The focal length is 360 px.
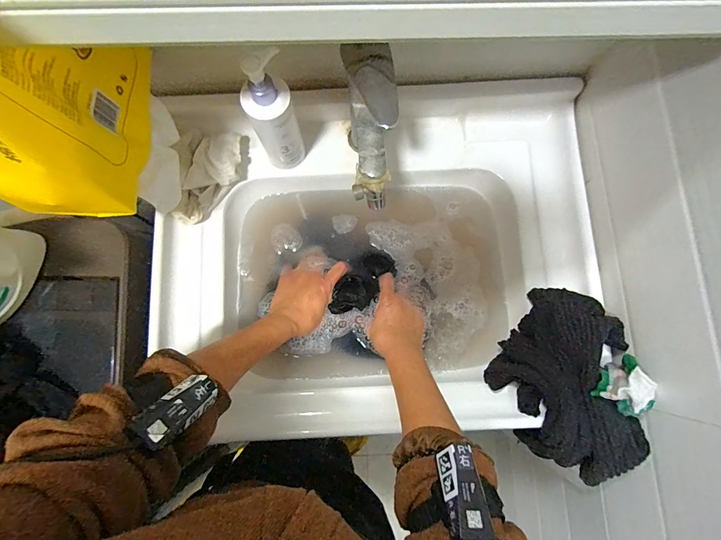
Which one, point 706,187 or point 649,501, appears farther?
point 649,501

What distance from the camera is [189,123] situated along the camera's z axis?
1.600 feet

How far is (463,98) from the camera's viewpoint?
0.522 meters

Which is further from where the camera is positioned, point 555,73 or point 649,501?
point 555,73

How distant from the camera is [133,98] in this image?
37.7 centimetres

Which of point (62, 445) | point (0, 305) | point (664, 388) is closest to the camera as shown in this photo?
point (62, 445)

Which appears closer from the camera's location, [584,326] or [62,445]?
[62,445]

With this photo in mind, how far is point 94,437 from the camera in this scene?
0.273 m

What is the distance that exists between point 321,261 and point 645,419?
44.7 centimetres

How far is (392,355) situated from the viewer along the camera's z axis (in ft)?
1.521

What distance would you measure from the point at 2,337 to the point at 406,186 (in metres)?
0.563

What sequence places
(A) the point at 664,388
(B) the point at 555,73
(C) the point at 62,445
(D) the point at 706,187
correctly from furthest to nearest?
(B) the point at 555,73 → (A) the point at 664,388 → (D) the point at 706,187 → (C) the point at 62,445

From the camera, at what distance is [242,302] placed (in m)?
0.541

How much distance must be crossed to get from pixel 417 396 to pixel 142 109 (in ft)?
1.452

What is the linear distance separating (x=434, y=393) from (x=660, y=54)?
17.05 inches

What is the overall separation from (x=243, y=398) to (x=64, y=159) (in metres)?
0.324

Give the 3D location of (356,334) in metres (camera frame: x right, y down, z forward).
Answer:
(-0.006, 0.095, 0.525)

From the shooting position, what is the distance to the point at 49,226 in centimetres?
45.5

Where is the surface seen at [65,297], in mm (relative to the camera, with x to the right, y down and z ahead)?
(-383, 36, 462)

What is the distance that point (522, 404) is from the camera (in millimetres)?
453

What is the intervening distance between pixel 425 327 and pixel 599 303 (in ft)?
0.737

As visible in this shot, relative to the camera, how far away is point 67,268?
465 millimetres

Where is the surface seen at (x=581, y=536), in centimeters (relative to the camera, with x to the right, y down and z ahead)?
(32.8, 39.7, 52.8)
